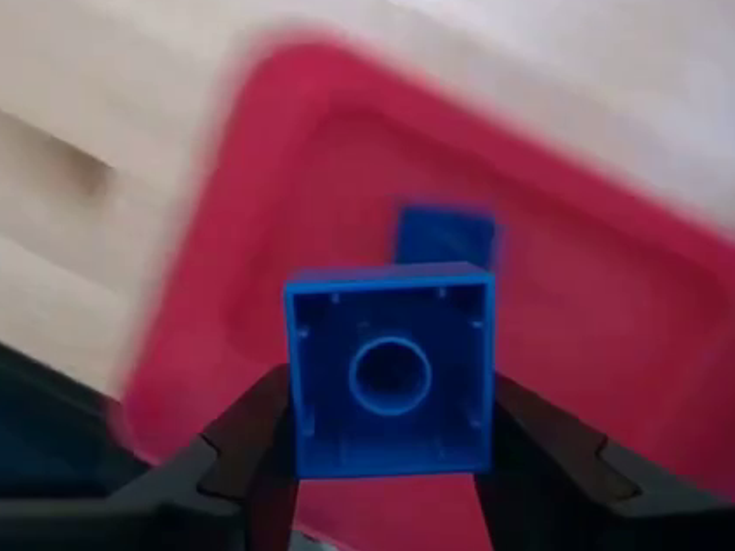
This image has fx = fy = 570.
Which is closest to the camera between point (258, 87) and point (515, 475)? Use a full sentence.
Of point (258, 87) and point (515, 475), the one in front from the camera's view is point (515, 475).
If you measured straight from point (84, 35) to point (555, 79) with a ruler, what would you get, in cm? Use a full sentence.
The distance separating point (84, 35) and point (555, 79) is roughly 16.1cm.
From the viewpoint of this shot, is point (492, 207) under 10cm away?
No
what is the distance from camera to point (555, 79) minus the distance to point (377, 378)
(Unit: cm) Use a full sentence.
Along the optical axis, point (555, 79) is offset behind point (377, 378) by 9.2cm.
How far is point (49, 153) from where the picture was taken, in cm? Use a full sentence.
Relative to the camera, point (49, 153) sits at a depth of 20.4cm.
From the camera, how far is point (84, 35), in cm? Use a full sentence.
From where the picture was taken, point (84, 35) is about 19.3cm away.
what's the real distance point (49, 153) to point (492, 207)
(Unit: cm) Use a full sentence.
Point (49, 153) and point (492, 207) sit about 16.4cm from each other.
